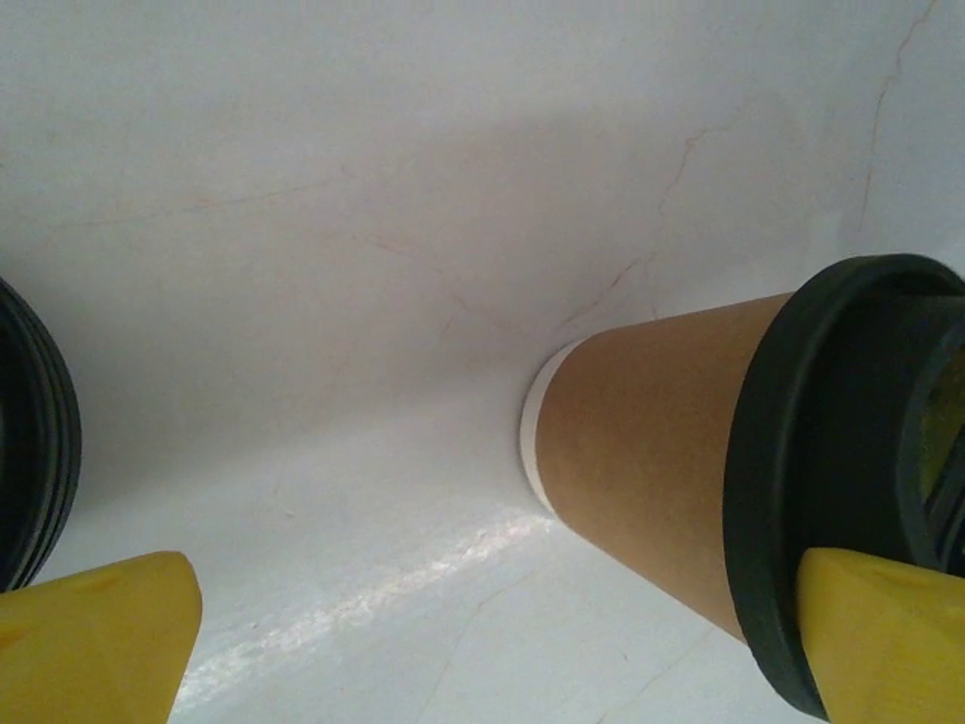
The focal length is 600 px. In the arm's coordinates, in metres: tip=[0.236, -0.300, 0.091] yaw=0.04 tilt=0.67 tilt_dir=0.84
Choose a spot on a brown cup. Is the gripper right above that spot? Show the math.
Brown cup: at (665, 439)
Going straight down, the gripper lands at: (362, 496)
Error right in the picture ≈ 0.039 m
Error up in the picture ≈ 0.019 m
Picture right, in the arm's axes = (cos(yaw), sin(yaw)) = (cos(0.04), sin(0.04)) = (0.999, 0.040)
Picture up, in the arm's axes = (-sin(yaw), cos(yaw)) = (-0.040, 0.999)
Move = error right × picture right + error up × picture up = 0.039 × (0.999, 0.040) + 0.019 × (-0.040, 0.999) = (0.038, 0.021) m
Goal = tip + move = (0.236, -0.300) + (0.038, 0.021) = (0.274, -0.279) m
Length of the move = √(0.038² + 0.021²) = 0.043 m
Lined up (within 0.02 m)? 0.043 ≥ 0.02, so no
